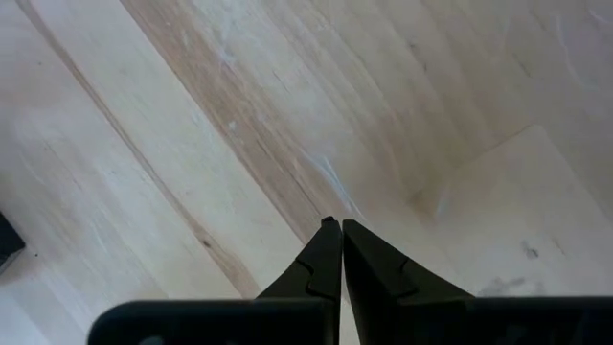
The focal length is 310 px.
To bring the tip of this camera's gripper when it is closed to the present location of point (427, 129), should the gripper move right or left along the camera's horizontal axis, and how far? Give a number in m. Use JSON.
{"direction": "right", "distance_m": 0.031}

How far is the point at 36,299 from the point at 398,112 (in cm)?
28.7

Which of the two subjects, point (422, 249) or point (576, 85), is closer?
point (576, 85)

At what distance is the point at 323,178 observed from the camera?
124 mm

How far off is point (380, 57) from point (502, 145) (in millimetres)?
49

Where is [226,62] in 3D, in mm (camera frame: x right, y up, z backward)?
(-33, 45, -123)

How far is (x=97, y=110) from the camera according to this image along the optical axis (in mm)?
153

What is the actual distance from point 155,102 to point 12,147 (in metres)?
0.12

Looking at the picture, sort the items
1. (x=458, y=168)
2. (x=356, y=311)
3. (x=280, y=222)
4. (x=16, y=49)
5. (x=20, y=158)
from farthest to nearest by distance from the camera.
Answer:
(x=20, y=158) → (x=16, y=49) → (x=280, y=222) → (x=458, y=168) → (x=356, y=311)

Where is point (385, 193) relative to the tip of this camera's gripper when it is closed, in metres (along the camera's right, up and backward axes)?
(0.019, 0.013, -0.008)

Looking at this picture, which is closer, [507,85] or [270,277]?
[507,85]

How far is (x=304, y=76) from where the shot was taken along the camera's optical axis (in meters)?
0.12

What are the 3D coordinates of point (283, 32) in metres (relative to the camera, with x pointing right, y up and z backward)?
(-0.009, 0.052, -0.112)

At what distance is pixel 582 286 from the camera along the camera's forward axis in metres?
0.10

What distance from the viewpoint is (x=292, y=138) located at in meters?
0.12

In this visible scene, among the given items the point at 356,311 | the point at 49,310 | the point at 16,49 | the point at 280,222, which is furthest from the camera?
the point at 49,310

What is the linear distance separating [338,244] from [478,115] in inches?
2.47

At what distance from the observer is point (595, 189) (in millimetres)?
96

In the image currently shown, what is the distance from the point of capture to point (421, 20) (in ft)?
0.32

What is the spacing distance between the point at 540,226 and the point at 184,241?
0.508ft

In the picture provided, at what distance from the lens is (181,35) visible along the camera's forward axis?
126 millimetres

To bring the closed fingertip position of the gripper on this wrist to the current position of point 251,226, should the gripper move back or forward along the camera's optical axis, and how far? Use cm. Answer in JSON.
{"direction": "forward", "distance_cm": 3.4}

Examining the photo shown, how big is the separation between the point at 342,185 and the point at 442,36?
6.1 centimetres

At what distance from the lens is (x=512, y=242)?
108 millimetres

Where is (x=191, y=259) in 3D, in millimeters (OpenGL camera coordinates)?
(-62, -44, -163)

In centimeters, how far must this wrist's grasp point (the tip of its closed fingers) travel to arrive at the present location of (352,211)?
1.7
